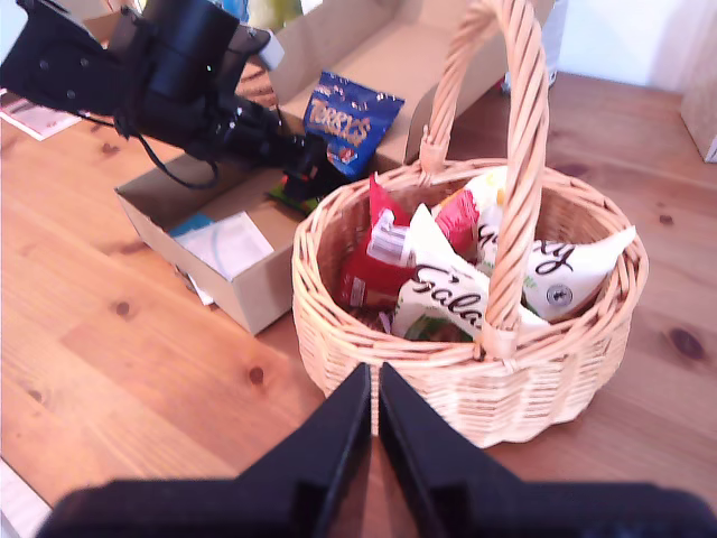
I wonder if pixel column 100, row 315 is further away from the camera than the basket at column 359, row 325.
Yes
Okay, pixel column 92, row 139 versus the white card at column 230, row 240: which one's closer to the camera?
white card at column 230, row 240
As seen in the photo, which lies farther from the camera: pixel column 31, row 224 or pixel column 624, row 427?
pixel column 31, row 224
